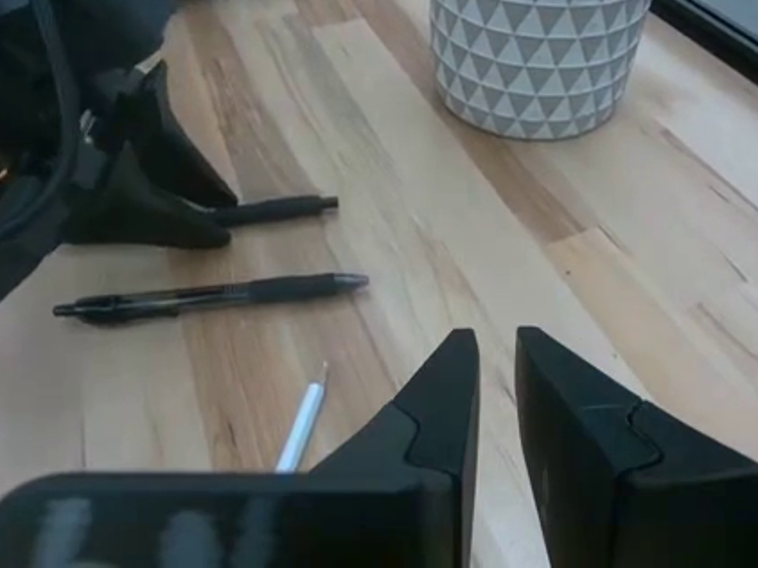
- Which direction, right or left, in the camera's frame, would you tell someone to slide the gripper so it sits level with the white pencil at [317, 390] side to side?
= left
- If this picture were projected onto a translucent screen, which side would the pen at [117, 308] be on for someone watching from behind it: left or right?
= right
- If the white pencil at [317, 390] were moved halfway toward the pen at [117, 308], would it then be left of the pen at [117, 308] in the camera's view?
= no
